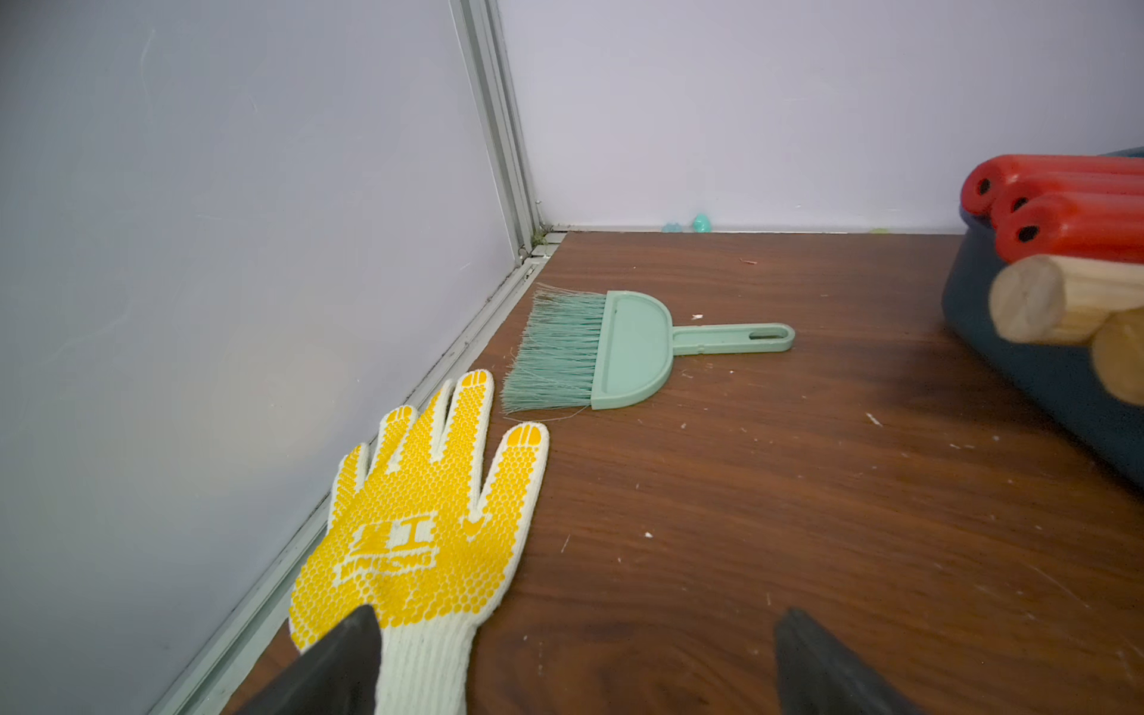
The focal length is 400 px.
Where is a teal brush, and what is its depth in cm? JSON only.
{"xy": [601, 346], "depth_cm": 29.3}
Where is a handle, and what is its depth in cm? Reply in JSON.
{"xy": [748, 336], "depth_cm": 28.7}
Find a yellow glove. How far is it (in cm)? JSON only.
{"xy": [419, 549], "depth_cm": 20.5}
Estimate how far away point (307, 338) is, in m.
0.269
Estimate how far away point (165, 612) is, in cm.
21.0
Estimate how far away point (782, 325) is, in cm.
28.2
